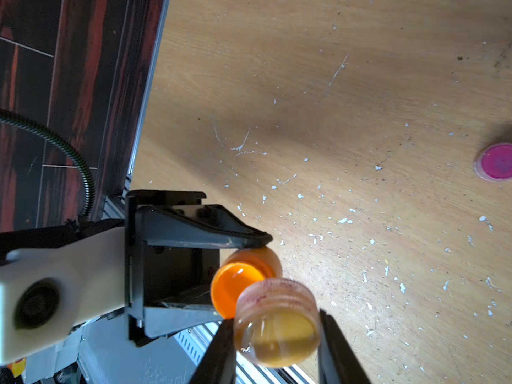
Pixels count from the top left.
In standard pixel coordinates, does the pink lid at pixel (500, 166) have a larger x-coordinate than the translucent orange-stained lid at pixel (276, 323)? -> yes
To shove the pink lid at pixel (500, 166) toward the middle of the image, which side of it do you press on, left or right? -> right
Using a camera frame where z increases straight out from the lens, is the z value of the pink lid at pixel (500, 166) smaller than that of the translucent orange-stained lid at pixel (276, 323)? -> no
